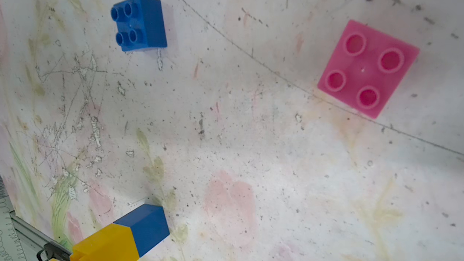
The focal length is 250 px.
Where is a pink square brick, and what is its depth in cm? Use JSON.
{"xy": [371, 60], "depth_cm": 11.1}
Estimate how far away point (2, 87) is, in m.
0.410
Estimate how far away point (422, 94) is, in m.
0.120
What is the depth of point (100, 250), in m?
0.211
